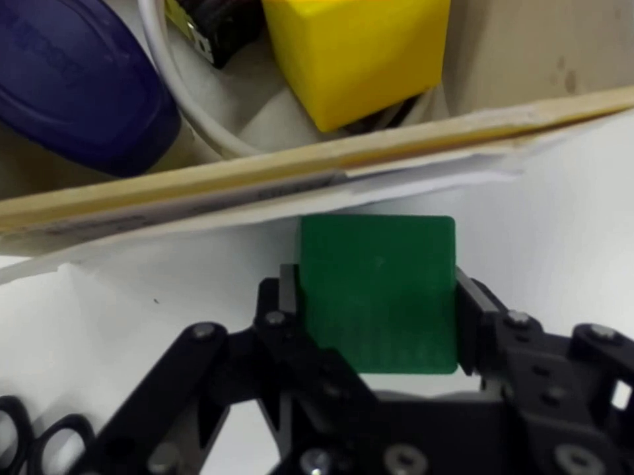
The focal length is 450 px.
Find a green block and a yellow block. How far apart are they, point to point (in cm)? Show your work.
Green block: pixel (378, 244), depth ~ 15.0 cm
Yellow block: pixel (364, 60), depth ~ 14.8 cm
Gap in the image plane ~ 6.1 cm
Depth gap = 15.0 - 14.8 = 0.2 cm
Distance = sqrt(gap in the image plane**2 + depth gap**2) = sqrt(6.1**2 + 0.2**2) = 6.1 cm
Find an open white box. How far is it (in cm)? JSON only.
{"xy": [285, 164], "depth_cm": 9.4}
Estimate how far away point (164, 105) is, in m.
0.135
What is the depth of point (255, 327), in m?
0.120
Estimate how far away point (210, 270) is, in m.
0.191
